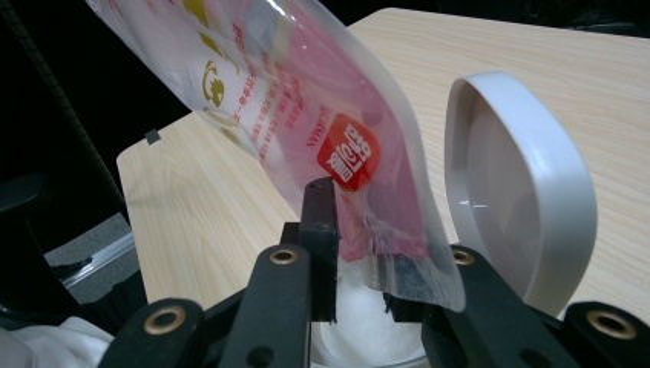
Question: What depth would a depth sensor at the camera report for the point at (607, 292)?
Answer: 8.3in

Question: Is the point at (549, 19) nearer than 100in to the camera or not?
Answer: Yes

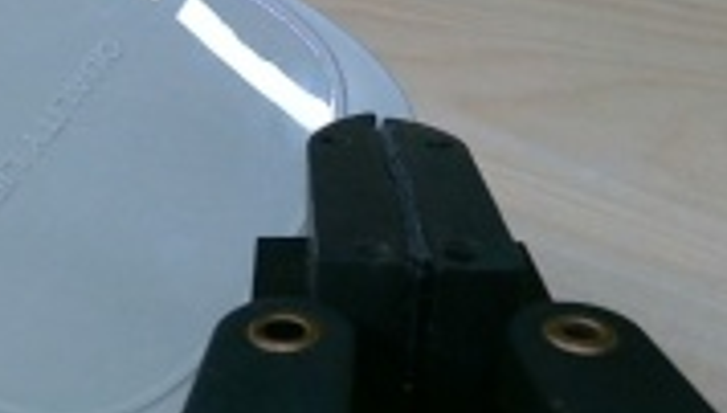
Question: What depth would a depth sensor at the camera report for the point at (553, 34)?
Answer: 11.1in

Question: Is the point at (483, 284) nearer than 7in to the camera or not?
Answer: Yes

